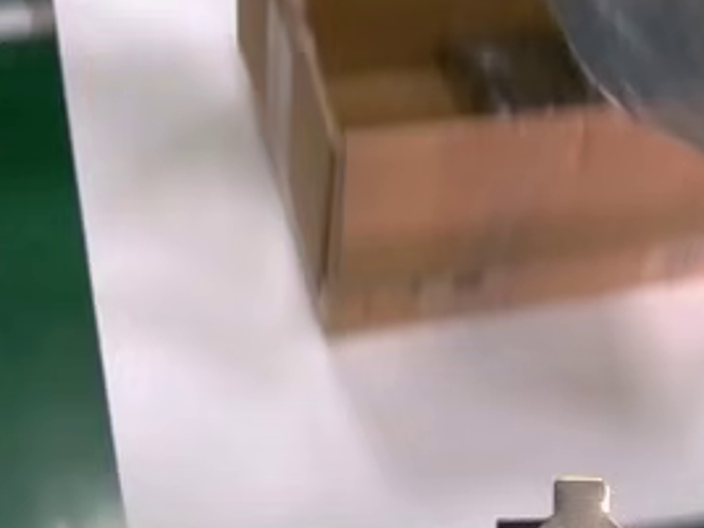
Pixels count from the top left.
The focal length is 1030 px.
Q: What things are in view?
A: Cardboard box, dark item inside it, white surface, green area, greyish curved object, metallic piece
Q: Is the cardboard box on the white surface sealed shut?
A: No, the cardboard box is open at the top.
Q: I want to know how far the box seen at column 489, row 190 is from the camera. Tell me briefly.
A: 21.8 inches, roughly.
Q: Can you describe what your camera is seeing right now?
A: An open brown cardboard box with something dark inside sits on a white surface, with a green area along the left side. A greyish, curved object pokes into the top right corner, and a small metallic piece shows at the bottom edge. The picture is rather blurry.
